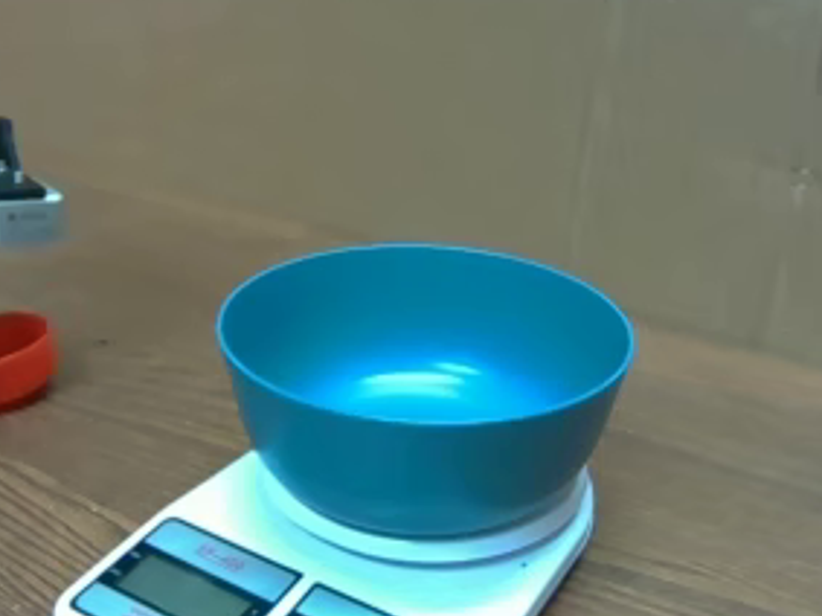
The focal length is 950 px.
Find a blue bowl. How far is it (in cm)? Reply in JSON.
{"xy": [428, 358], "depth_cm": 46.1}
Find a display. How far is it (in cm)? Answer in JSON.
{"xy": [164, 585], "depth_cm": 35.1}
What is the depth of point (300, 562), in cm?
36.3
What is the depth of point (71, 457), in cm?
45.6
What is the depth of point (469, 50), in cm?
67.1
